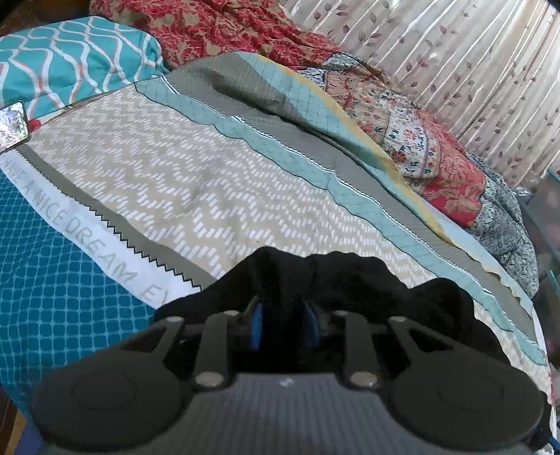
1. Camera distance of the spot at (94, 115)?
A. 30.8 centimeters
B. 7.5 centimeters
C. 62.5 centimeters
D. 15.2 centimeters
A.
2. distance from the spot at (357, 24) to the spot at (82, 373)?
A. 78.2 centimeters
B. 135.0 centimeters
B.
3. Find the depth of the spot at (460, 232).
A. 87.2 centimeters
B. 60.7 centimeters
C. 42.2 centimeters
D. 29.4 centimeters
B.
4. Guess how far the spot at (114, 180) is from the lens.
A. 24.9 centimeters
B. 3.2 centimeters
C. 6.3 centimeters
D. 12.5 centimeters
A.
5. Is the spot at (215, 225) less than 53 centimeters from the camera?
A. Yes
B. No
A.
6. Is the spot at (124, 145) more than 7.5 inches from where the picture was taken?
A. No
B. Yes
B.
